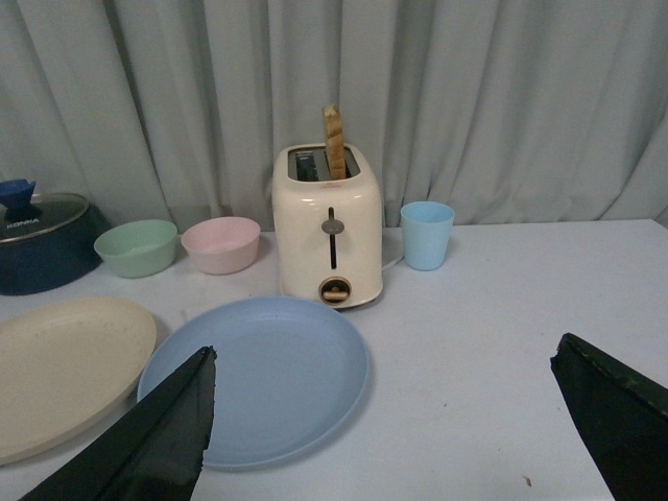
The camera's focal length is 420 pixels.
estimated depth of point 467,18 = 0.539 metres
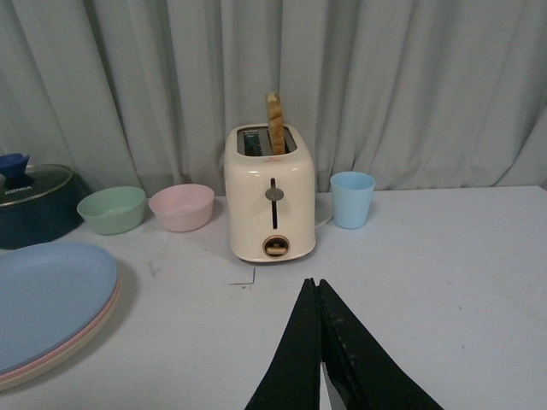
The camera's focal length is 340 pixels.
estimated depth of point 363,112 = 0.613 metres
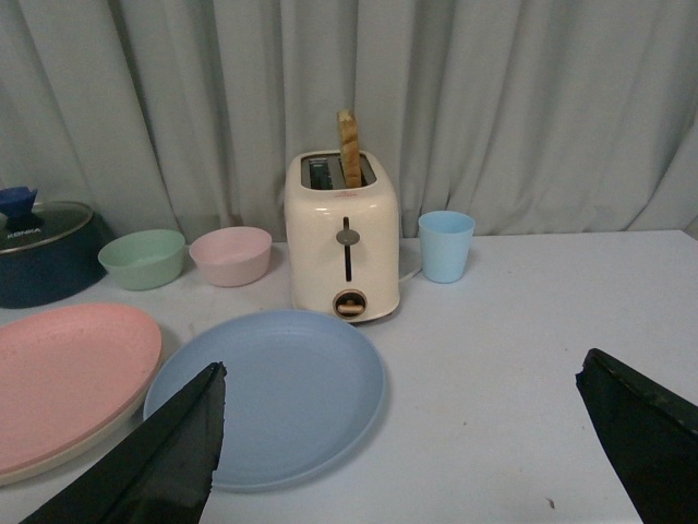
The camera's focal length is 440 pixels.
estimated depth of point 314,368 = 0.468 metres
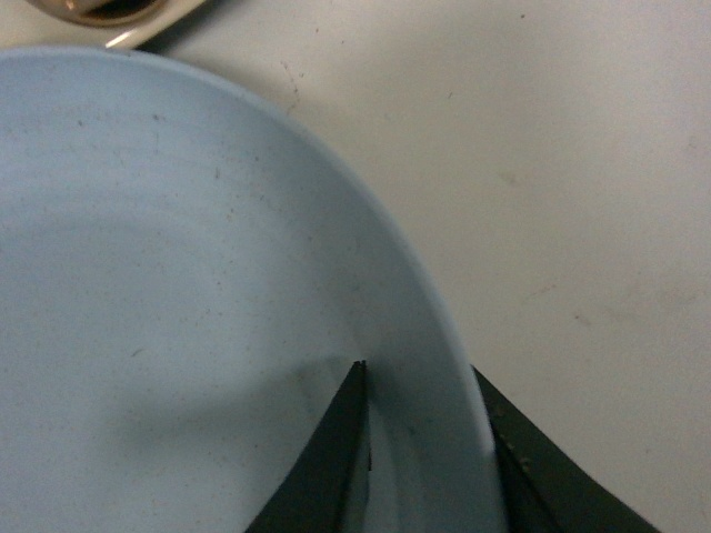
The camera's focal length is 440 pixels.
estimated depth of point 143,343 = 0.105 metres
